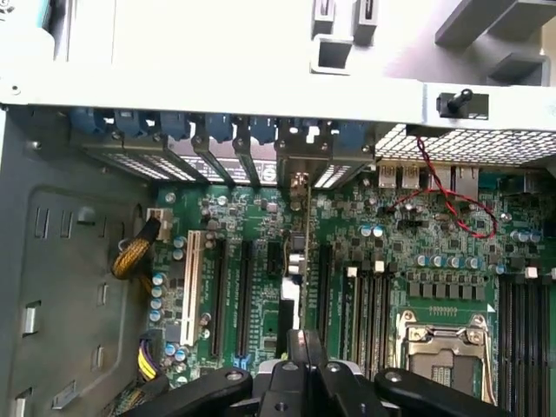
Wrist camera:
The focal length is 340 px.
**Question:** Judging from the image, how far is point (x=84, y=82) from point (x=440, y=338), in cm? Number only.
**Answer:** 27.9

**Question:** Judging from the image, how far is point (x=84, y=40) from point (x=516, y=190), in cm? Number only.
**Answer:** 38.5

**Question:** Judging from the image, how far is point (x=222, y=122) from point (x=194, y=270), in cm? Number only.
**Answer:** 14.0

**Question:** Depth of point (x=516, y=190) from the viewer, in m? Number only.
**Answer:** 0.259

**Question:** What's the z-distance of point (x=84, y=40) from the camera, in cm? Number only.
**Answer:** 30.5

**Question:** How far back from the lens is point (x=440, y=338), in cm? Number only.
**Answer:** 26.1

